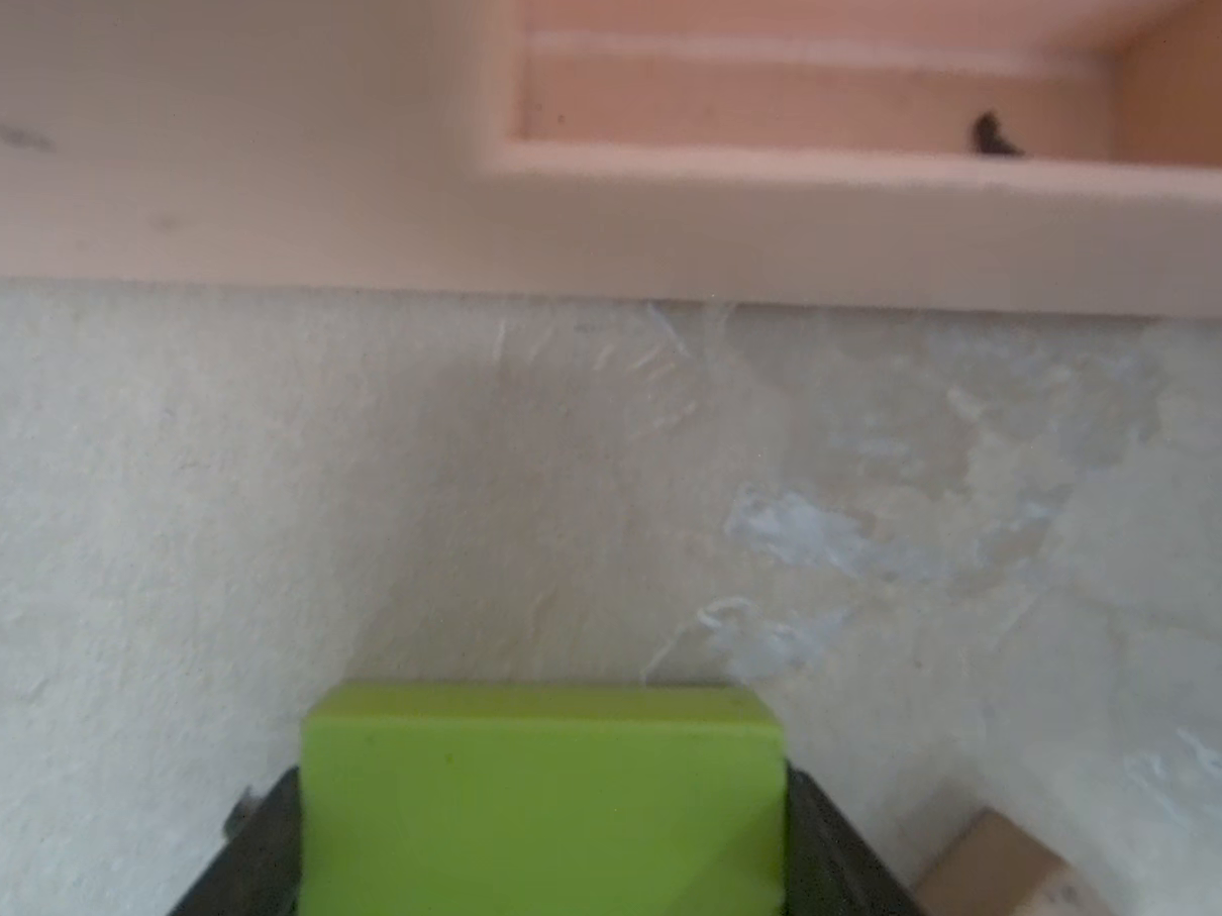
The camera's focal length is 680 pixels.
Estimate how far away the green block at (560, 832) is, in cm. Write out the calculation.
Physical size ~ 5.9 cm
Edge pixels: (302, 829), (783, 835)
Apparent size = sqrt((783 - 302)**2 + (835 - 829)**2) = 481 px
Depth = focal length * physical size / apparent size = 680 * 5.9 / 481 = 8.3 cm
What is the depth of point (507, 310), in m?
0.101
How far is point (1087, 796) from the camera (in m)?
0.103
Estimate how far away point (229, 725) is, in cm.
9.9
